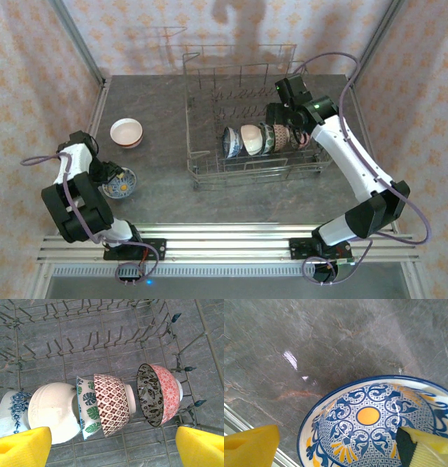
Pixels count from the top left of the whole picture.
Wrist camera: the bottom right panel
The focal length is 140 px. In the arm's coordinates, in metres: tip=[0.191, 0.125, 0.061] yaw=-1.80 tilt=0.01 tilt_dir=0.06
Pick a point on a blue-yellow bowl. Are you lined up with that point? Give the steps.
Blue-yellow bowl: at (374, 418)
Going straight down, the gripper lands at: (336, 402)
Gap right in the picture ≈ 0.039 m
Gap up in the picture ≈ -0.023 m
Picture right, in the arm's axes = (cos(yaw), sin(yaw)) = (cos(-1.80), sin(-1.80)) = (-0.227, -0.974)
Picture up, in the arm's axes = (-sin(yaw), cos(yaw)) = (0.974, -0.227)
Move = gap right · picture right + gap up · picture up = 0.039 · (-0.227, -0.974) + (-0.023) · (0.974, -0.227) = (-0.031, -0.033) m
New position = tip + move = (0.191, 0.125) + (-0.031, -0.033) = (0.160, 0.092) m
Distance to move = √((-0.031)² + (-0.033)²) = 0.045 m
Lined up (within 0.02 m)? 0.045 ≥ 0.02, so no
